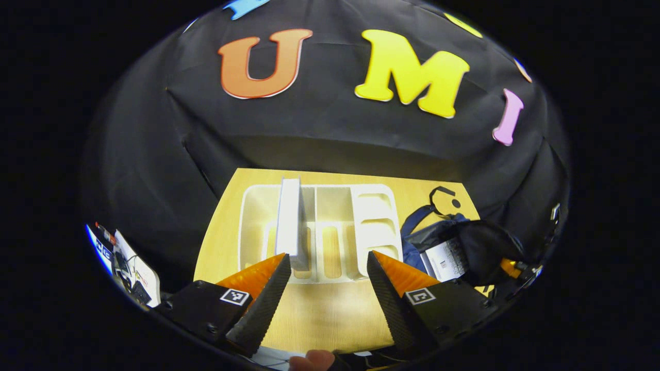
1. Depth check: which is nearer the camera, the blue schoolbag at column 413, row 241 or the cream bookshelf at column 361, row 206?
cream bookshelf
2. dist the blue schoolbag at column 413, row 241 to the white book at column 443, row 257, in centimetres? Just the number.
11.9
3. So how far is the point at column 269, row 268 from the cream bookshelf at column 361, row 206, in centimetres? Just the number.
25.9
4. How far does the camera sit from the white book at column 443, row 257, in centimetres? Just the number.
35.0
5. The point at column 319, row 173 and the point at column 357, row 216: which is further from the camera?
point at column 319, row 173
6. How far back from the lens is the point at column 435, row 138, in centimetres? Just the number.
45.7
